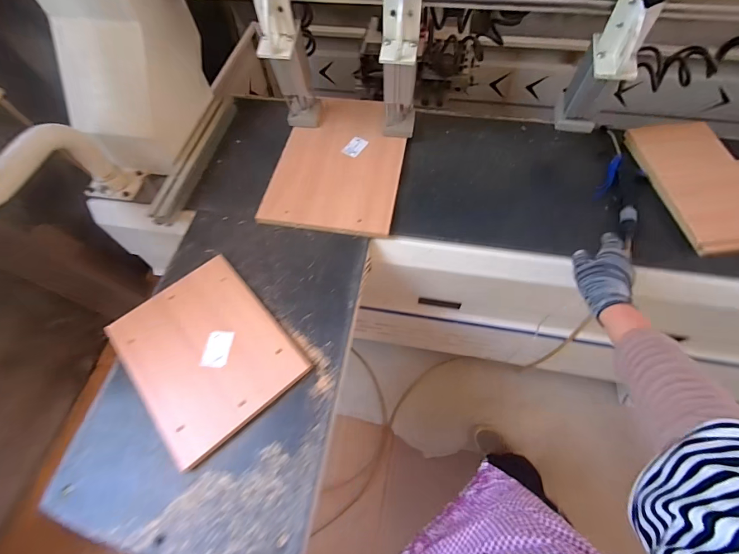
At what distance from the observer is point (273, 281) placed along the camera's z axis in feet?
2.336

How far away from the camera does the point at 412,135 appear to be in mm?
881

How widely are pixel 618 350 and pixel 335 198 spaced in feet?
1.905

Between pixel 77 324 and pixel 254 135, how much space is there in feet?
3.136

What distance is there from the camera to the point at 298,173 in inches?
32.94

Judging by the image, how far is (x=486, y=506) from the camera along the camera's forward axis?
70.7cm

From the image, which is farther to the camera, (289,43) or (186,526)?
(289,43)

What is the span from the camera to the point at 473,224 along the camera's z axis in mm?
789

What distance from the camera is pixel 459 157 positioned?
876 millimetres

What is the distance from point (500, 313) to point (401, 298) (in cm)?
26.8

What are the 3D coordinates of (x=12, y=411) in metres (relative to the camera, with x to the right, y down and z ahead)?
(-1.141, 0.427, 1.153)

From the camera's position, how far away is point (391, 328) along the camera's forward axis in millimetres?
1159

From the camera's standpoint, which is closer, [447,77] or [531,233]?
[531,233]

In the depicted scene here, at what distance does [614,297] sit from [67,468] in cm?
85.5

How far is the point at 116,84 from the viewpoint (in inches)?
29.19

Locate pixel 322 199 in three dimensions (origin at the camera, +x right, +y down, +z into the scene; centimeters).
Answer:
(-10.4, -17.3, 79.5)

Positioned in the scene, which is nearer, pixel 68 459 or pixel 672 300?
pixel 68 459

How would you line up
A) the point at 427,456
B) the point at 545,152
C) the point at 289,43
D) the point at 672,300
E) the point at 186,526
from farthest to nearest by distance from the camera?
the point at 427,456
the point at 672,300
the point at 545,152
the point at 289,43
the point at 186,526

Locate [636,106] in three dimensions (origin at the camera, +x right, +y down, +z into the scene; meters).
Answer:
(1.162, -0.745, 1.559)

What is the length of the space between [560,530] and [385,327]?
0.692 meters

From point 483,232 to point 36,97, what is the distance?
1304mm

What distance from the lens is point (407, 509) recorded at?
4.180 ft

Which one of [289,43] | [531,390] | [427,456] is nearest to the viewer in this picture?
[289,43]
